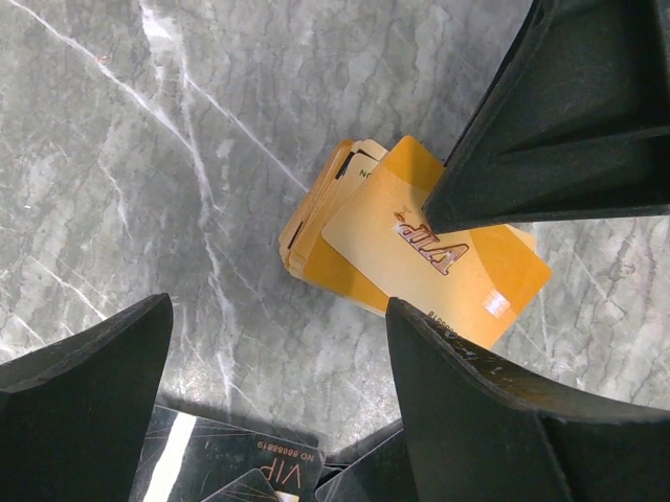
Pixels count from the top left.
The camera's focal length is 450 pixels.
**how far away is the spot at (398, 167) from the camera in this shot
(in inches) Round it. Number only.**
7

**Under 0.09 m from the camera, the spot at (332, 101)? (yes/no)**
no

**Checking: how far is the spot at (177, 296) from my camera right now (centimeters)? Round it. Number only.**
19

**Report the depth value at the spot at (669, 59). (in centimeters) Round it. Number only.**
12

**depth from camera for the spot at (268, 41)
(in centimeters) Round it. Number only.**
19

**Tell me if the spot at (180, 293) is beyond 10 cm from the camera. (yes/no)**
yes

